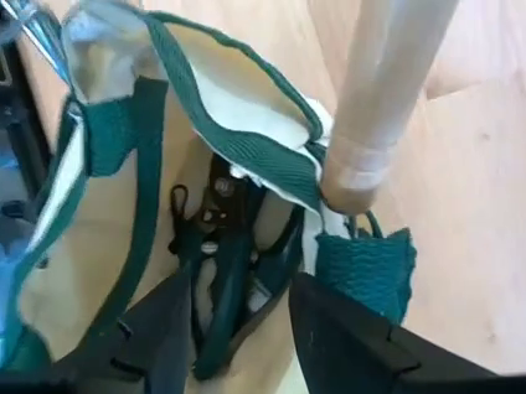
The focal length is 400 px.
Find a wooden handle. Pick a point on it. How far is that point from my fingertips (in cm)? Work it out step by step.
Where the fingertips would meet: pixel (245, 288), depth ≈ 10.9 cm
Wooden handle: pixel (400, 31), depth ≈ 7.3 cm
Forward = object depth - fingertip depth = 7.3 - 10.9 = -3.6 cm
Right of the fingertips ≈ 2.5 cm
Down from the fingertips ≈ -5.3 cm
Total distance = √(forward² + right² + down²) = √((-3.6)² + 2.5² + (-5.3)²) = 6.9 cm
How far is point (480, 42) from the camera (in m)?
0.217
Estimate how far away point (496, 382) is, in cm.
4.2
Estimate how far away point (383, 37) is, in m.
0.075
